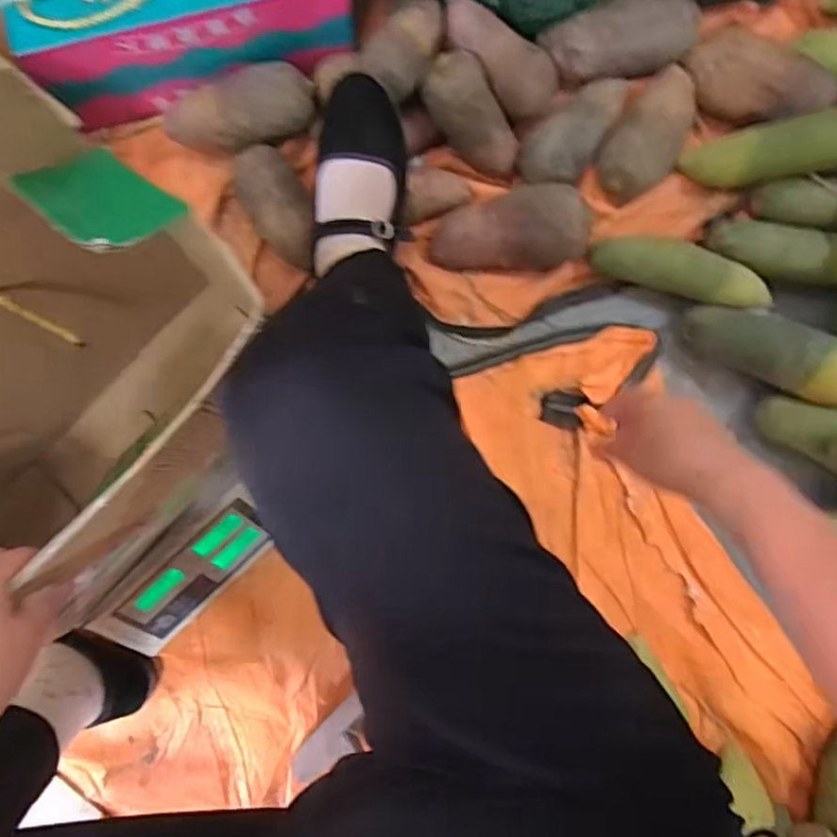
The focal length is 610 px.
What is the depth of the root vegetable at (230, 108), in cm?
66.1
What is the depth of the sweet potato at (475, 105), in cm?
65.4
